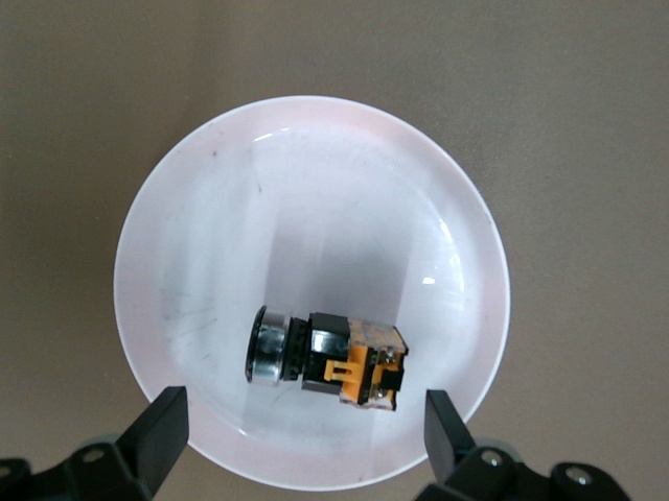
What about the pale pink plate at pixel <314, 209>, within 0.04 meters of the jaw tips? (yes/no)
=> No.
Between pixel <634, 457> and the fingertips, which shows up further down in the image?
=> Pixel <634, 457>.
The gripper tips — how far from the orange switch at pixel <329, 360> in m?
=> 0.017
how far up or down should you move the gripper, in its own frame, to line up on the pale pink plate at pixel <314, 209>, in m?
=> up: 0.076
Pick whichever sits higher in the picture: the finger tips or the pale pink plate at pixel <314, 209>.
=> The pale pink plate at pixel <314, 209>.
